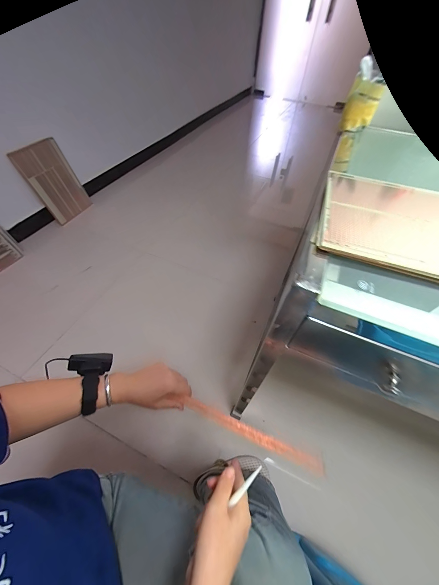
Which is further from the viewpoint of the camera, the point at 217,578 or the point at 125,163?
the point at 125,163

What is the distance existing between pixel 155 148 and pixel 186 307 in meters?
1.544

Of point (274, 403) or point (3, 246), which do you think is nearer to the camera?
point (274, 403)

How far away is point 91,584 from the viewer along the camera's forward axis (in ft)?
0.877

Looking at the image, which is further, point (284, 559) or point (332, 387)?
point (332, 387)

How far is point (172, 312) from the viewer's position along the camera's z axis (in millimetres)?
1382

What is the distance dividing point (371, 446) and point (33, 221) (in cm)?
195.9

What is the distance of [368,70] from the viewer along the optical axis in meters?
0.460

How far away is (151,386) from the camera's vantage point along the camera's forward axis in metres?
0.414

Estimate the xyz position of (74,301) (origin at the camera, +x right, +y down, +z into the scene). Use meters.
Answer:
(-0.781, 0.049, 1.216)

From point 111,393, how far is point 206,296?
102.6cm

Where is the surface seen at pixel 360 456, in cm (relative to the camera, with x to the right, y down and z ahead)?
(49.0, 56.9, 78.7)

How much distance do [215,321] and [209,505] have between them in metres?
1.151

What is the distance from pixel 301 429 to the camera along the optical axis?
34.92 inches

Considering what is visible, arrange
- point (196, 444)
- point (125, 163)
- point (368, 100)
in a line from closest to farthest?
point (368, 100) < point (196, 444) < point (125, 163)

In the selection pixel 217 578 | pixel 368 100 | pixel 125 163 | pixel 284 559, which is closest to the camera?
pixel 217 578

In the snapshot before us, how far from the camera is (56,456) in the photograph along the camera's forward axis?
27.75 inches

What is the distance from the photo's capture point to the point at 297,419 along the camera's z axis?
2.972 feet

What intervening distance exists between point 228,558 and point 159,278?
1185 millimetres

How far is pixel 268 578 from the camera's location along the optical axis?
29.3cm

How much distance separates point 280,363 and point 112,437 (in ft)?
2.224

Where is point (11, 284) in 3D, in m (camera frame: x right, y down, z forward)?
(-1.048, -0.043, 1.140)

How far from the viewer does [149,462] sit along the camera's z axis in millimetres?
729
